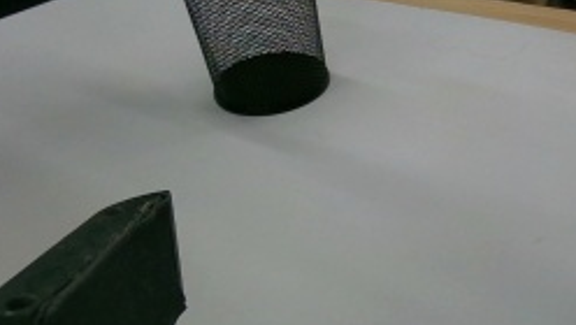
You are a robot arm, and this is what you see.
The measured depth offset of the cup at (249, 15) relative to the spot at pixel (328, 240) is 6.6 cm.
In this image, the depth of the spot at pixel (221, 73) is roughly 33.3 cm.
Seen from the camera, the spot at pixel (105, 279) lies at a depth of 7.2 cm.
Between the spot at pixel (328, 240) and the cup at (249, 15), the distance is 14.5 cm.
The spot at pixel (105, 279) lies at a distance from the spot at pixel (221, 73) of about 27.1 cm.
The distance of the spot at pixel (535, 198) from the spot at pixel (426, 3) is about 32.7 cm.
